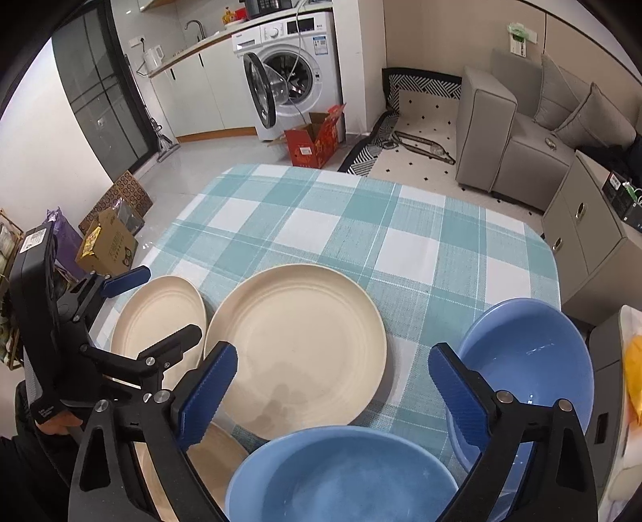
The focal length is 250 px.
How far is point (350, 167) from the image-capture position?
1.167m

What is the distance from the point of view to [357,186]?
396mm

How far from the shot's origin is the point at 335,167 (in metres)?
1.186

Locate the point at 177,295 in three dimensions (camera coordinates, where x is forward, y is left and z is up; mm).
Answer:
(312, 228, -26)

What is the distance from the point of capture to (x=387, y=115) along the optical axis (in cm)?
139.8

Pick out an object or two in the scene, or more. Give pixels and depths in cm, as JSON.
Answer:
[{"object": "red box", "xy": [317, 141], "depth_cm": 107.0}]

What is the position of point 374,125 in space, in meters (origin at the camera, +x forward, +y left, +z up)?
(1.292, -0.258, 0.933)

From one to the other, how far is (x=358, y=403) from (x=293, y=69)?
1.461m

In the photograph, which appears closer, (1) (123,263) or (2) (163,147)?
(1) (123,263)

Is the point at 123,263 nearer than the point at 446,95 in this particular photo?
Yes

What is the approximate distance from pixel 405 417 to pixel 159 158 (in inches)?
103.47

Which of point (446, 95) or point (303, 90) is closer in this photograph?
point (303, 90)

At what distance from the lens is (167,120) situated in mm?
1614

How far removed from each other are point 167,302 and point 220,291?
94 millimetres

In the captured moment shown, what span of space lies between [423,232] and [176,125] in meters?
2.515

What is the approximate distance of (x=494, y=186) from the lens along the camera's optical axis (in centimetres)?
91.5

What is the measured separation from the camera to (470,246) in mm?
308

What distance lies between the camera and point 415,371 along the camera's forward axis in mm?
234
